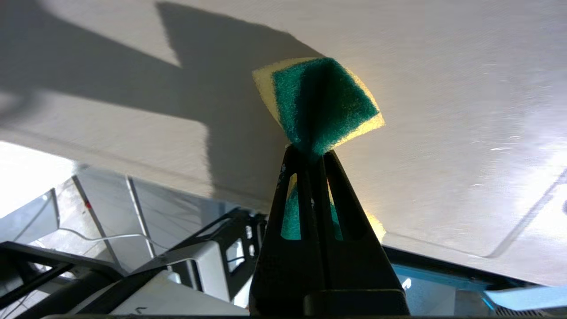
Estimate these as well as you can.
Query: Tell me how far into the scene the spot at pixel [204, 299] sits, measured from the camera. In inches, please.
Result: 14.0 in
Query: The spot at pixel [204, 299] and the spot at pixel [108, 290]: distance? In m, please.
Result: 0.128 m
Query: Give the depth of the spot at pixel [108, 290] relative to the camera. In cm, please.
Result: 36.9 cm
